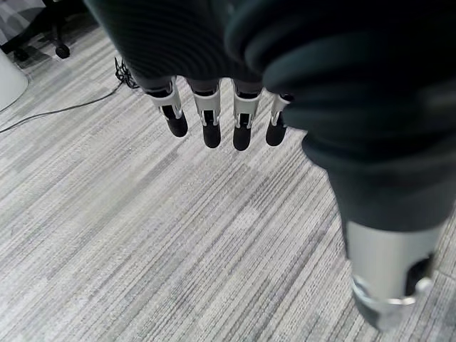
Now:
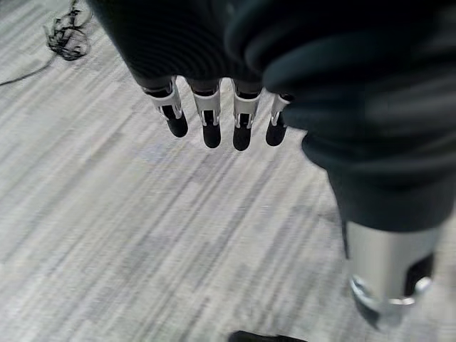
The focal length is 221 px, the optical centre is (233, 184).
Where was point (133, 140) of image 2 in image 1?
[188, 160]
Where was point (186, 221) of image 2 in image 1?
[241, 249]
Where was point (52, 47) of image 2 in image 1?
[120, 76]
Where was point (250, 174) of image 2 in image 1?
[315, 201]
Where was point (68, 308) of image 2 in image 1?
[106, 340]
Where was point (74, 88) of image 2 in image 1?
[136, 112]
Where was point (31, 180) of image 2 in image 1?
[87, 196]
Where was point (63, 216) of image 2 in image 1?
[113, 234]
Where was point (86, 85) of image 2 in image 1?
[147, 109]
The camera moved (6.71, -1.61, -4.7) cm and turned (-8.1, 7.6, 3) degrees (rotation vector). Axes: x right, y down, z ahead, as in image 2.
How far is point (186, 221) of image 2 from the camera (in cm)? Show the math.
In image 1: (241, 249)
Lens distortion: small
Without the rotation = (241, 249) rotated by (8.1, -7.6, -3) degrees = (214, 217)
Shift in x = 214 − 186 = 28 px
Pixels from centre = 214 − 233 = -19 px
Depth = (focal length × move right − pixels from centre × move ahead) ÷ shift = (221 × 6.71 − (-19) × (-4.7)) ÷ 28 = (1482.91 − 89.3) ÷ 28 = 1393.61 ÷ 28 = 49.8 cm
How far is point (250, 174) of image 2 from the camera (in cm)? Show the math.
In image 1: (315, 201)
Lens distortion: small
Without the rotation = (315, 201) rotated by (8.1, -7.6, -3) degrees = (283, 166)
Shift in x = 283 − 250 = 33 px
Pixels from centre = 283 − 233 = 50 px
Depth = (focal length × move right − pixels from centre × move ahead) ÷ shift = (221 × 6.71 − 50 × (-4.7)) ÷ 33 = (1482.91 − (-235)) ÷ 33 = 1717.91 ÷ 33 = 52.1 cm
